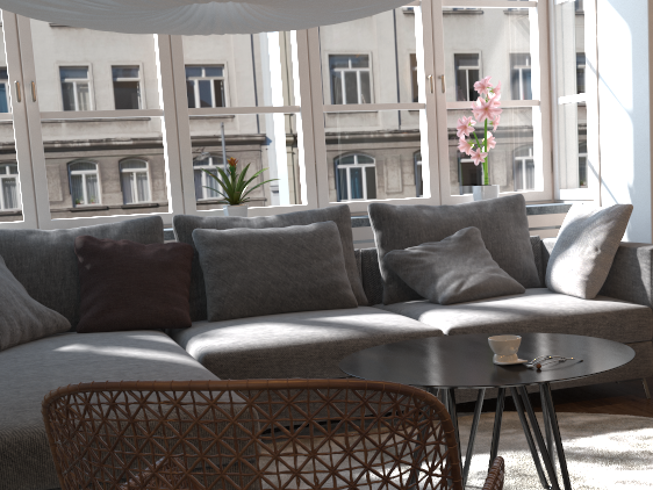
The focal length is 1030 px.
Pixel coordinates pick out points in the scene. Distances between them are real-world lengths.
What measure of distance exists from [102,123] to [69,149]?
2.36 m

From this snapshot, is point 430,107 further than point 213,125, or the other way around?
point 213,125

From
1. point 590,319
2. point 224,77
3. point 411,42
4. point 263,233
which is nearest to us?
point 590,319

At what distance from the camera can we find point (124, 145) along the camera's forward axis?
58930mm

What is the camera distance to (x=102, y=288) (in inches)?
168

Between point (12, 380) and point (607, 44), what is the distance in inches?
134

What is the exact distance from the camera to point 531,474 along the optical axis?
10.7ft

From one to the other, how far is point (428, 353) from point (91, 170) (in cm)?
5778

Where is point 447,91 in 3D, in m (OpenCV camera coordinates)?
(6.39, -8.03, 54.38)

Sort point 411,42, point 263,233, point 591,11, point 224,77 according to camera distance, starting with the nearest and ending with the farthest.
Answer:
point 263,233 → point 591,11 → point 411,42 → point 224,77

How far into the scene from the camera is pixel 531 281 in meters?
4.95

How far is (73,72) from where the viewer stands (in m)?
58.9

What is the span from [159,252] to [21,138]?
40.9 inches

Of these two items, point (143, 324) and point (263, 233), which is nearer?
point (143, 324)

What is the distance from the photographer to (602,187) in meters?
5.30

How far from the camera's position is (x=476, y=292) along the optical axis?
176 inches

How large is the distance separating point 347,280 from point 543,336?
148 centimetres

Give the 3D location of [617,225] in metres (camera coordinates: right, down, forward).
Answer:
(1.26, -0.09, 4.40)

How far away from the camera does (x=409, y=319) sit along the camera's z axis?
4.15 meters

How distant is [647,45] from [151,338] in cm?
268

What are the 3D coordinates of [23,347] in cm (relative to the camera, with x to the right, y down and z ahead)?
(-112, 39, 391)

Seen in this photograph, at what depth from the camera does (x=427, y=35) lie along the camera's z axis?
5.53m
